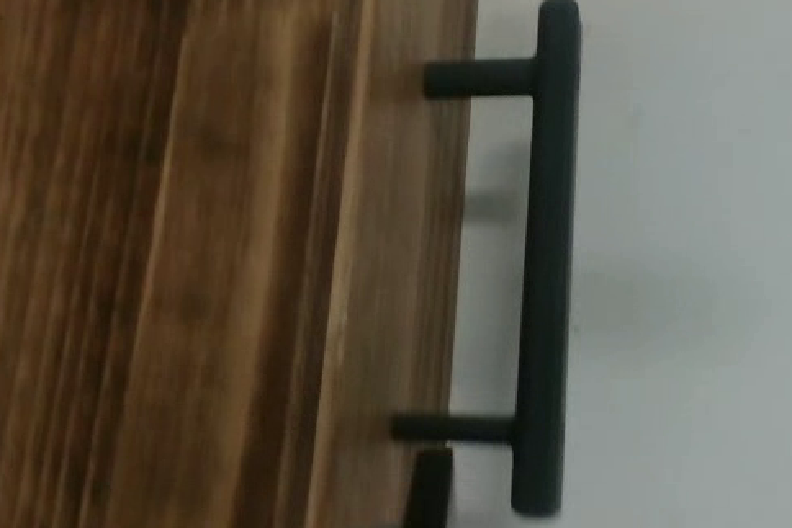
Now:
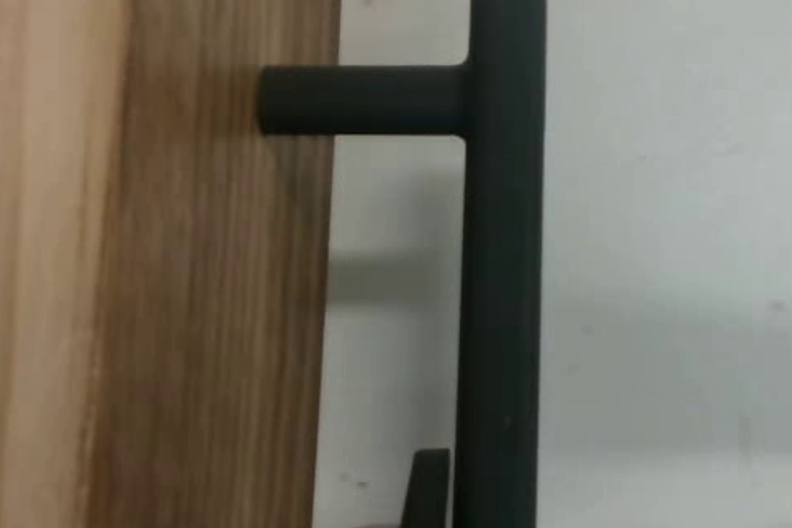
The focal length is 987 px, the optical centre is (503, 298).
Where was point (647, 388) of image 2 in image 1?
[761, 266]
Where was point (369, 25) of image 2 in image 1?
hidden
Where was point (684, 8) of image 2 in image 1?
[785, 31]
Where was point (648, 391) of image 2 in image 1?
[762, 268]
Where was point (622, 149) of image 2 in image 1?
[744, 119]
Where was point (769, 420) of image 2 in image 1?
out of view
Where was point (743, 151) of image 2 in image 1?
out of view
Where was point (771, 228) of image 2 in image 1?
out of view
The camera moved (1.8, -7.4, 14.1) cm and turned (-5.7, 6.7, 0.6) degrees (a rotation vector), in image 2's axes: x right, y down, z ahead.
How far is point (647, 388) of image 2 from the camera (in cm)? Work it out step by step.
Same point in image 1: (761, 266)
Lens distortion: small
Without the rotation = (761, 266) rotated by (5.7, -6.7, -0.6) degrees = (641, 167)
Parallax in y = 167 - 388 = -221 px
Pixels from centre = 167 - 298 = -131 px
Depth = (focal length * move down - pixels from centre * move ahead) / parallax = (987 * (-7.4) - (-131) * 14.1) / (-221) = (-7303.8 - (-1847.1)) / (-221) = -5456.7 / (-221) = 24.7 cm
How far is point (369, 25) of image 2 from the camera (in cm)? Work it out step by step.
Same point in image 1: hidden, so can't triangulate
Depth ≈ 27.4 cm
